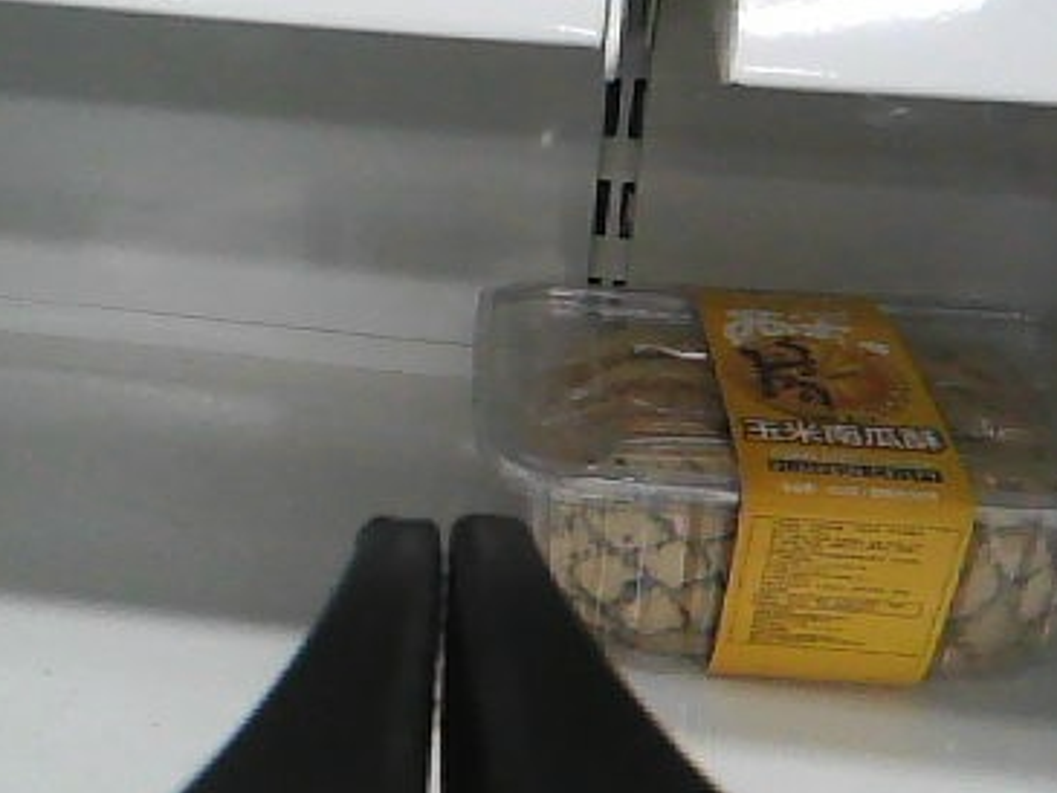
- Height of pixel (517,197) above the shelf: 10 centimeters
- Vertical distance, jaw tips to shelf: 26 centimeters
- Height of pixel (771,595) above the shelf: 5 centimeters
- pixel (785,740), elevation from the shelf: 0 centimeters
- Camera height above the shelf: 34 centimeters
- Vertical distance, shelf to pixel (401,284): 5 centimeters
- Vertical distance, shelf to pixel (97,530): 0 centimeters
